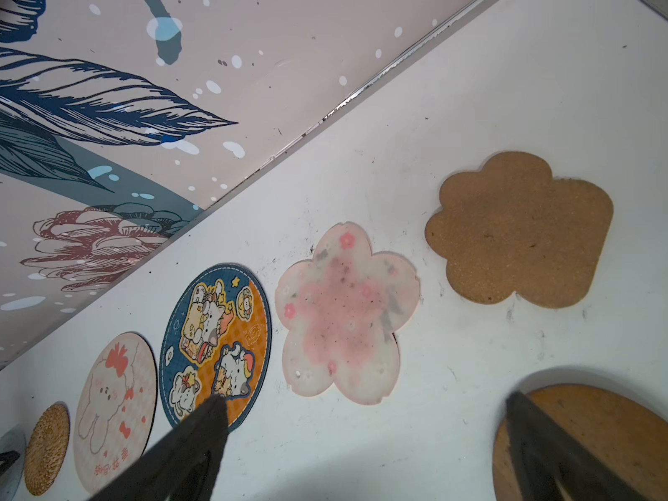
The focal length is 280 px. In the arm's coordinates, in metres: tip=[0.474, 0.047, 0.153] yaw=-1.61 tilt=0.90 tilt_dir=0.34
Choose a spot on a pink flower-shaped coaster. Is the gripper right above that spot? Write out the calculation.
Pink flower-shaped coaster: at (349, 294)
Going straight down, the gripper lands at: (443, 381)
Offset right in the image ~ -0.082 m
Offset up in the image ~ 0.067 m
Image right, in the arm's axes = (cos(yaw), sin(yaw)) = (cos(-1.61), sin(-1.61)) = (-0.039, -0.999)
Image up, in the arm's axes = (-sin(yaw), cos(yaw)) = (0.999, -0.039)
Move = offset right * image right + offset up * image up = -0.082 * (-0.039, -0.999) + 0.067 * (0.999, -0.039) = (0.070, 0.079) m
New position = tip + move = (0.474, 0.047) + (0.070, 0.079) = (0.544, 0.126) m
Length of the move = sqrt(0.070**2 + 0.079**2) = 0.106 m
Lined up (within 0.02 m)? 0.106 >= 0.02, so no
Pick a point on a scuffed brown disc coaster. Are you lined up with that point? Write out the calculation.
Scuffed brown disc coaster: at (622, 433)
Going straight down, the gripper lands at: (443, 381)
Offset right in the image ~ 0.100 m
Offset up in the image ~ -0.021 m
Image right, in the arm's axes = (cos(yaw), sin(yaw)) = (cos(-1.61), sin(-1.61)) = (-0.039, -0.999)
Image up, in the arm's axes = (-sin(yaw), cos(yaw)) = (0.999, -0.039)
Move = offset right * image right + offset up * image up = 0.100 * (-0.039, -0.999) + (-0.021) * (0.999, -0.039) = (-0.025, -0.099) m
New position = tip + move = (0.474, 0.047) + (-0.025, -0.099) = (0.449, -0.052) m
Length of the move = sqrt((-0.025)**2 + (-0.099)**2) = 0.102 m
Lined up (within 0.02 m)? 0.102 >= 0.02, so no
